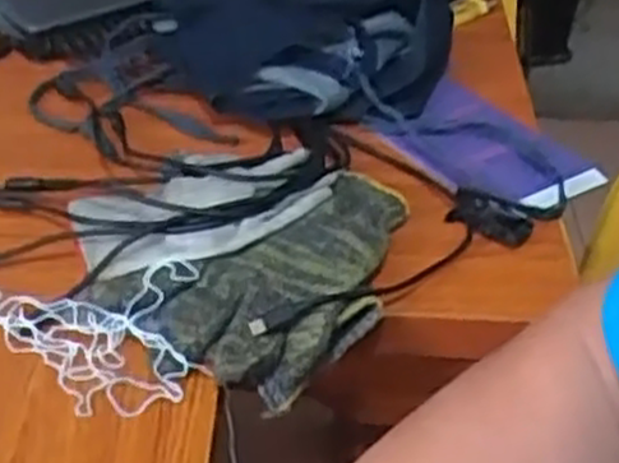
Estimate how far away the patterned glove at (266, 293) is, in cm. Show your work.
Endpoints: (207, 372), (396, 195)
Real size ≈ 14.5 cm
Apparent size = √((396 - 207)² + (372 - 195)²) = 259 px
Focal length ≈ 980 px
Depth = focal length · real size / apparent size = 980 · 14.5 / 259 = 54.9 cm
